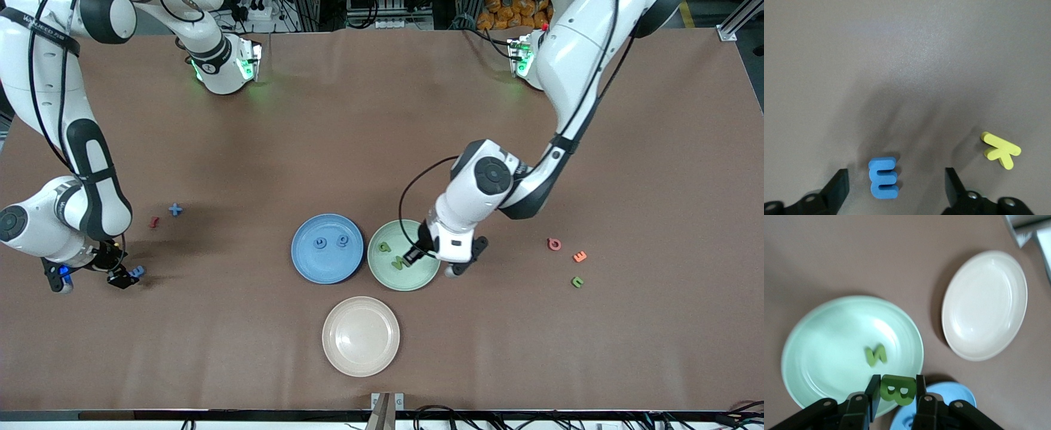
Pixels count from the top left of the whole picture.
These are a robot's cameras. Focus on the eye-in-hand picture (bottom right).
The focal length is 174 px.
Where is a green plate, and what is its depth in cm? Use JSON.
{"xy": [818, 331], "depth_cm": 23.8}
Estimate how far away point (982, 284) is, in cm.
32.5
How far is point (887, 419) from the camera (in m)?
0.328
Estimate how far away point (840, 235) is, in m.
0.228
